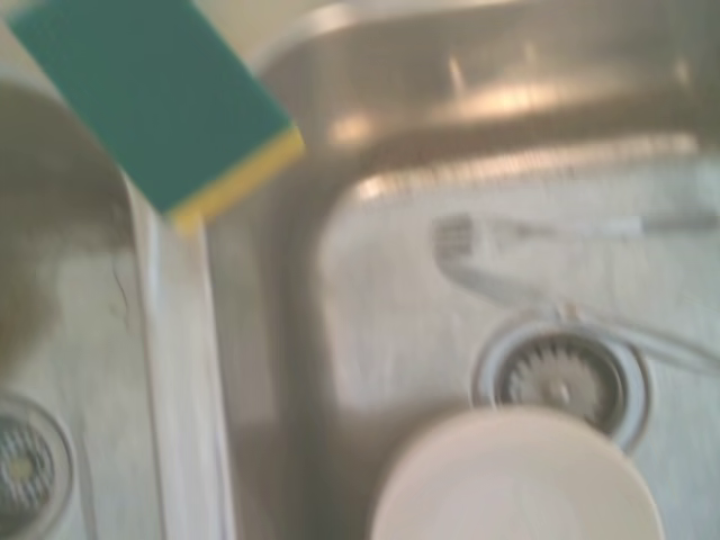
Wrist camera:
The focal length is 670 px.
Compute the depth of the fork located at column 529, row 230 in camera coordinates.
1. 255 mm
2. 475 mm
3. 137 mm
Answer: 2
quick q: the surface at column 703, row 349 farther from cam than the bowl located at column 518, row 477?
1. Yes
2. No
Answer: 1
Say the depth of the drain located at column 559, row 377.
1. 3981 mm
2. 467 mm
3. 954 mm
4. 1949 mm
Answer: 2
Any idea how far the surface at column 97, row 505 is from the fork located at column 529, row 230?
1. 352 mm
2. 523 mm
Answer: 1
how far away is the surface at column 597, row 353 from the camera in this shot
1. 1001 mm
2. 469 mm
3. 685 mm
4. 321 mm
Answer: 2
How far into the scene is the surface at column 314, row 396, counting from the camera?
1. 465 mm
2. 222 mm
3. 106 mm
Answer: 1
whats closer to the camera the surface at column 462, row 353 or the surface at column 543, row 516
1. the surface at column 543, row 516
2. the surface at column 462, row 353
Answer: 1
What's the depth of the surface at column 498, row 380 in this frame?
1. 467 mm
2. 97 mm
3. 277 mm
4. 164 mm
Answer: 1
